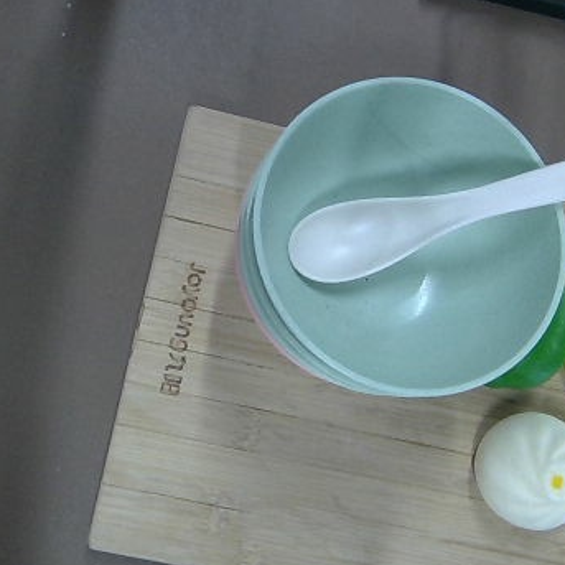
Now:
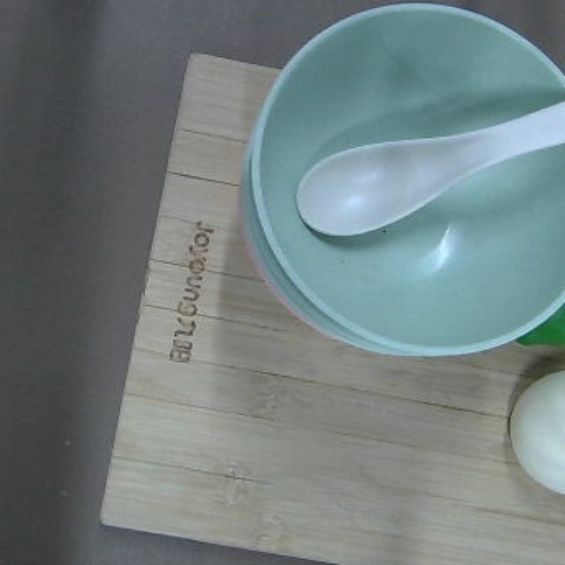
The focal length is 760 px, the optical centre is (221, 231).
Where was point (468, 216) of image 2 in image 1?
[443, 269]
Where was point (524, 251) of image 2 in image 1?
[493, 302]
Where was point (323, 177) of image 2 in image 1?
[313, 227]
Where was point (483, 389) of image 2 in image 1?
[451, 428]
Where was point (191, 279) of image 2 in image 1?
[183, 316]
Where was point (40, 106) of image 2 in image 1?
[46, 148]
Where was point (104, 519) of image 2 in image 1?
[92, 544]
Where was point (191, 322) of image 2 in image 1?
[182, 357]
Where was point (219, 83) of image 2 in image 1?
[216, 134]
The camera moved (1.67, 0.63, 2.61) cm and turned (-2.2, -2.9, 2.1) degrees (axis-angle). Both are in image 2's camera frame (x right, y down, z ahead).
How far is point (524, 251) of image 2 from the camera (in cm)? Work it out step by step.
Match in image 1: (493, 302)
Lens distortion: small
Without the rotation = (493, 302) rotated by (2.2, 2.9, -2.1) degrees = (538, 263)
Parallax in x = 538 - 524 = 14 px
Pixels from centre = 538 - 221 = 317 px
Depth = (focal length · move right - pixels from centre · move ahead) / parallax = (760 · 1.67 - 317 · 2.61) / 14 = (1269.2 - 827.37) / 14 = 441.83 / 14 = 31.6 cm
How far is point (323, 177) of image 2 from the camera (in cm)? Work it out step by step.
Match in image 1: (313, 227)
Lens distortion: small
Without the rotation = (313, 227) rotated by (2.2, 2.9, -2.1) degrees = (352, 194)
Parallax in x = 352 - 323 = 29 px
Pixels from centre = 352 - 221 = 131 px
Depth = (focal length · move right - pixels from centre · move ahead) / parallax = (760 · 1.67 - 131 · 2.61) / 29 = (1269.2 - 341.91) / 29 = 927.29 / 29 = 32.0 cm
